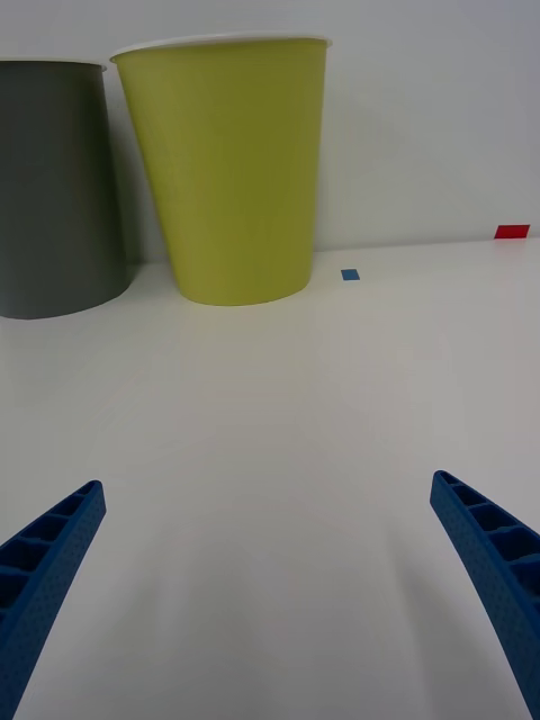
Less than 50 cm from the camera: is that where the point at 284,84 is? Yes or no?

Yes

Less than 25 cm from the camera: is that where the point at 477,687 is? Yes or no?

Yes

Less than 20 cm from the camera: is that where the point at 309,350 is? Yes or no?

No

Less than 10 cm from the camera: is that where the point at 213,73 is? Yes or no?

No

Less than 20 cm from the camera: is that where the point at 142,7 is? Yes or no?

No

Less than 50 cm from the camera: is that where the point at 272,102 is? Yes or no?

Yes

